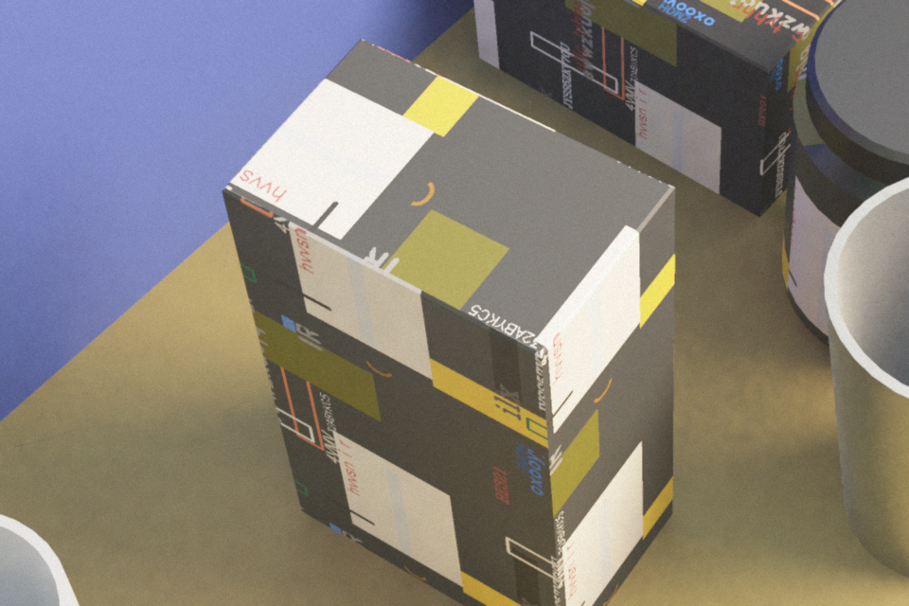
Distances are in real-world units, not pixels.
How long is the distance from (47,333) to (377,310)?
0.611ft

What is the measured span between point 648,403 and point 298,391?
95mm

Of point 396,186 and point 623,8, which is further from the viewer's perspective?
point 623,8

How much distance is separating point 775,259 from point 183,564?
0.211 metres

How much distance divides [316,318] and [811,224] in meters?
0.165

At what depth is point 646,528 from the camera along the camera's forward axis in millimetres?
665

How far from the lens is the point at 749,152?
72.2 cm

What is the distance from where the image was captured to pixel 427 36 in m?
0.794

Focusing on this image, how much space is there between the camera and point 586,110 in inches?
30.28

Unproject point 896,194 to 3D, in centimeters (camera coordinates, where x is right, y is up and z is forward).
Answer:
(11.8, 2.9, 61.1)

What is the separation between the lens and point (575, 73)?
75.8 cm

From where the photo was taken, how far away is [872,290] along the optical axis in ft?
2.077

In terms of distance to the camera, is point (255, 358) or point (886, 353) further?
point (255, 358)

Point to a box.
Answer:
(464, 334)

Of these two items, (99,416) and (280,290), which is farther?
(99,416)

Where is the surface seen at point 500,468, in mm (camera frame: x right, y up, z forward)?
(12, -42, 586)

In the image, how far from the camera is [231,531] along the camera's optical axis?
69.0cm

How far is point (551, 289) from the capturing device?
1.771 ft
